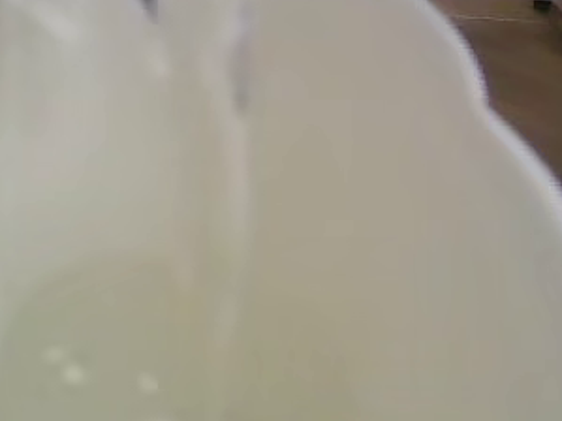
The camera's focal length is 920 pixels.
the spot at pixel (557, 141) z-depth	1.77 meters
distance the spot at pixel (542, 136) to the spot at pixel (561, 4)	0.48 meters
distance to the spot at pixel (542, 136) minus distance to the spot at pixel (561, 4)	-0.34 meters
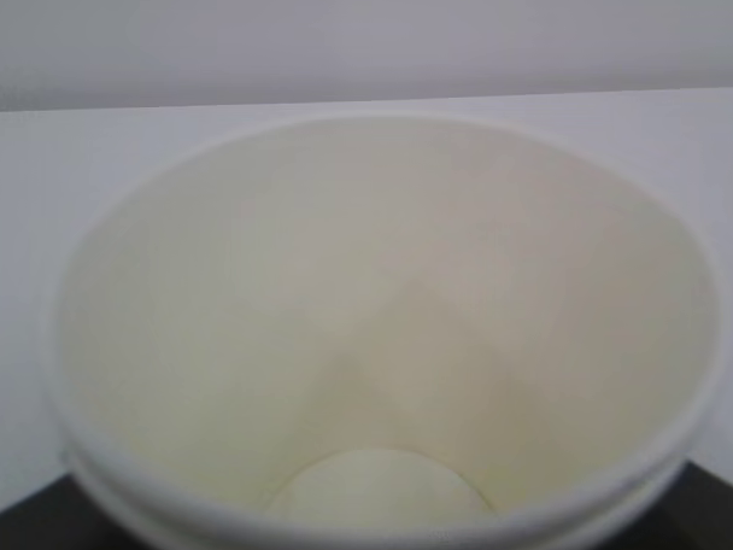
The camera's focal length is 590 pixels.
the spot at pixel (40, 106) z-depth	0.32 meters
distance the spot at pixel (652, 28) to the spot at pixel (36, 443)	0.34 meters
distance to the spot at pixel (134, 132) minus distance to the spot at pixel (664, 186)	0.04 meters
